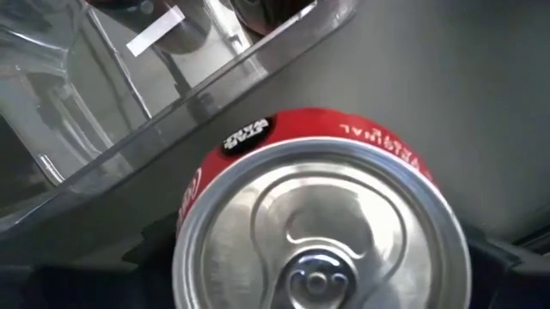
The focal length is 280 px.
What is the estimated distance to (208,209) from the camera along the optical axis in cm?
6.5

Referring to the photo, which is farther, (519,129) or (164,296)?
(519,129)

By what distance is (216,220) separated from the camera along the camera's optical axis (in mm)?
67

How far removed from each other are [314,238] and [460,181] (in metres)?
0.148

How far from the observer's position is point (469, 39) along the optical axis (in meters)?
0.162

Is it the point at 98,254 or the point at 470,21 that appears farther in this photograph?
the point at 98,254

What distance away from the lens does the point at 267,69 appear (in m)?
0.170

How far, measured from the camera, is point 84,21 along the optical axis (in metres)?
0.171

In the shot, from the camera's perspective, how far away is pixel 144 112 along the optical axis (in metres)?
0.175

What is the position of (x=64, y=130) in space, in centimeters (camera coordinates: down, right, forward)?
(-1.7, -13.8, 17.9)

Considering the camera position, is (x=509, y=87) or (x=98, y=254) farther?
(x=98, y=254)

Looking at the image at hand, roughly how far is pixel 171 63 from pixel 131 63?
0.084 feet

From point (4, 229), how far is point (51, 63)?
116mm

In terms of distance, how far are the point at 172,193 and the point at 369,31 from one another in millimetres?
158

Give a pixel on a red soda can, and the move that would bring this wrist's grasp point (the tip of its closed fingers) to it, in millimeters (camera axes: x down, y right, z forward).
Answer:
[322, 224], offset (-3, 0, -45)

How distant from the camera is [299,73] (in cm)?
16.9

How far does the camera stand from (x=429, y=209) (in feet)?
0.207

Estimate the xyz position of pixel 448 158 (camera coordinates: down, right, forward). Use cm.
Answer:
(0.1, 10.5, 16.9)
